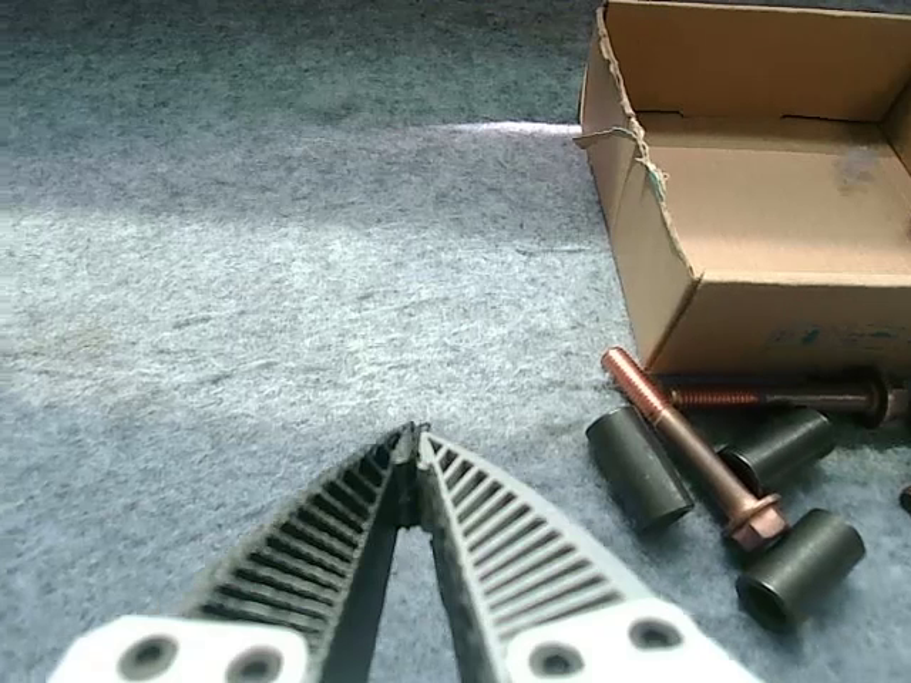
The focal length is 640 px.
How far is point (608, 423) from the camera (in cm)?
19.5
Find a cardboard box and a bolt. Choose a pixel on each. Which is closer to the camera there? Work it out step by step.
Cardboard box: at (745, 138), depth ≈ 29.8 cm
Bolt: at (757, 522), depth ≈ 17.9 cm
Compare the depths: 17.9 < 29.8
Closer: bolt
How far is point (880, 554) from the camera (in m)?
0.191
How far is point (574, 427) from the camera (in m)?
0.210
